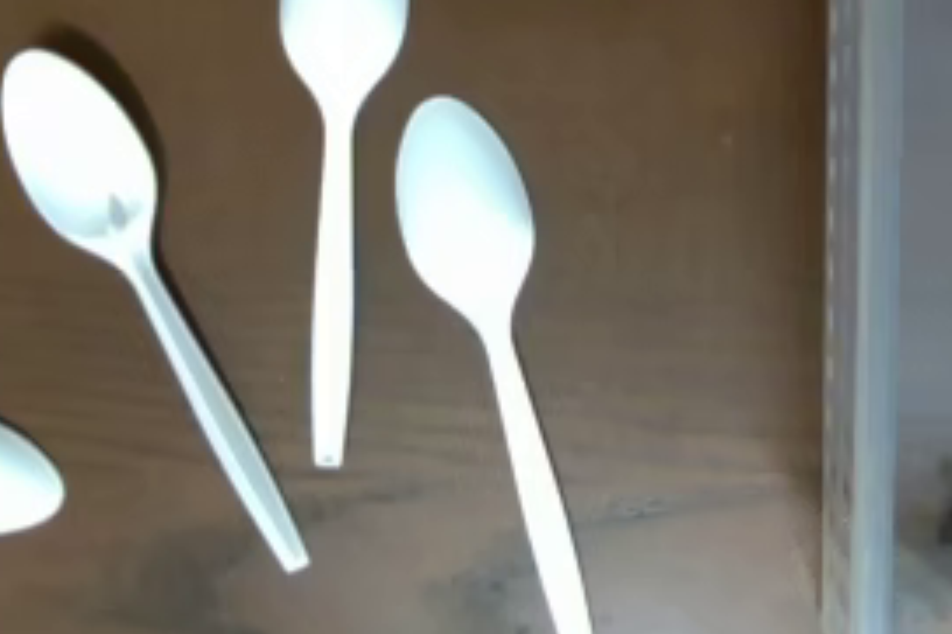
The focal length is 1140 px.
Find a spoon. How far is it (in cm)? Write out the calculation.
Location: (463, 204)
Endpoints: (426, 101), (580, 563)
Apparent span = sqrt((580 - 426)**2 + (563 - 101)**2) = 487 px
Physical span ~ 14.0 cm
Depth = focal length * physical span / apparent span = 1140 * 14.0 / 487 = 32.8 cm
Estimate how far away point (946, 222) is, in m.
0.314
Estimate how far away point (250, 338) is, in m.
0.335
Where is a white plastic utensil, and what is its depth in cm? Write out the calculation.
Location: (75, 138)
Endpoints: (28, 53), (286, 570)
Apparent span = sqrt((286 - 28)**2 + (570 - 53)**2) = 578 px
Physical span ~ 16.7 cm
Depth = focal length * physical span / apparent span = 1140 * 16.7 / 578 = 32.9 cm
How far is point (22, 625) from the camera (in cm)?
34.4
